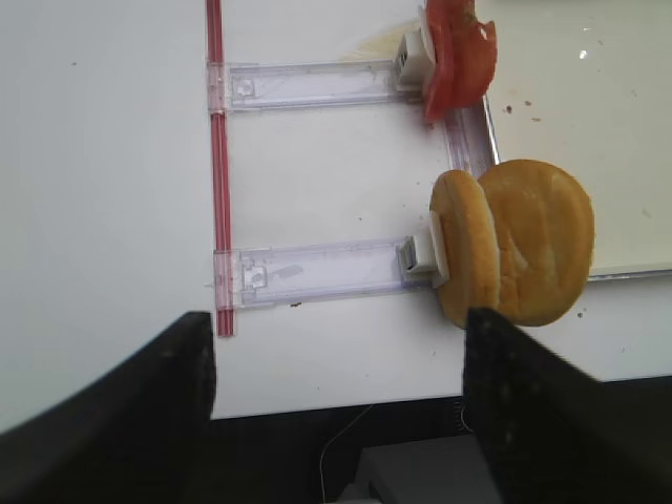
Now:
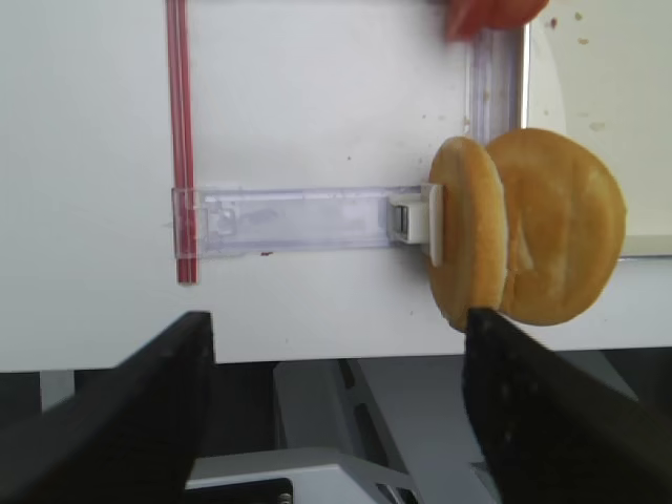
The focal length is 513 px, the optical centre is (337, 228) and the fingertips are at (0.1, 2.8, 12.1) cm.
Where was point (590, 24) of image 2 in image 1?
[539, 107]
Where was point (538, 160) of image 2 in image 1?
[511, 180]
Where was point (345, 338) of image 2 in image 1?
[372, 383]
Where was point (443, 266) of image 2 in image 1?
[451, 282]
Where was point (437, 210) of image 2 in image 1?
[438, 234]
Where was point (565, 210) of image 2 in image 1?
[540, 209]
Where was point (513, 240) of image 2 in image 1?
[507, 251]
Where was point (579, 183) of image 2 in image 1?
[545, 185]
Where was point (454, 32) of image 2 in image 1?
[429, 110]
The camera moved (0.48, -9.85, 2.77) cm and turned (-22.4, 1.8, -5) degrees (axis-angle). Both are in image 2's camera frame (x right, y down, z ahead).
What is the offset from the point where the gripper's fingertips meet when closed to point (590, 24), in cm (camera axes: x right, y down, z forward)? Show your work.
In image 1: (539, 107)
Lens distortion: small
Without the rotation = (539, 107) rotated by (22.4, -1.8, 5) degrees = (577, -113)
Shift in y = -113 - 24 = -137 px
Pixels from centre = -113 - 228 = -341 px
Depth = (focal length · move down - pixels from centre · move ahead) / shift = (513 · (-9.85) - (-341) · 2.77) / (-137) = (-5053.05 - (-944.57)) / (-137) = -4108.48 / (-137) = 30.0 cm
Right of the camera ≈ 14.6 cm
Down from the camera ≈ -11.7 cm
Offset = (right, down, depth) - fingertips = (14.6, -11.7, 30.0) - (0.1, 2.8, 12.1) = (14.5, -14.5, 17.9) cm
If I closed now, would that point be between the fingertips? no
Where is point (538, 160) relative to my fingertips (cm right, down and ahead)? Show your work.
In image 1: (511, 180)
Lens distortion: small
Without the rotation = (511, 180) rotated by (22.4, -1.8, 5) degrees = (526, -22)
Shift in y = -22 - 160 = -182 px
Pixels from centre = -22 - 228 = -250 px
Depth = (focal length · move down - pixels from centre · move ahead) / shift = (513 · (-9.85) - (-250) · 2.77) / (-182) = (-5053.05 - (-692.5)) / (-182) = -4360.55 / (-182) = 24.0 cm
Right of the camera = (x - centre x) · depth / focal length = (538 - 337) · 24.0 / 513 = 9.4 cm
Down from the camera = (y - centre y) · depth / focal length = (160 - 228) · 24.0 / 513 = -3.2 cm
Offset = (right, down, depth) - fingertips = (9.4, -3.2, 24.0) - (0.1, 2.8, 12.1) = (9.3, -6.0, 11.9) cm
If I closed now, would that point be between the fingertips? no
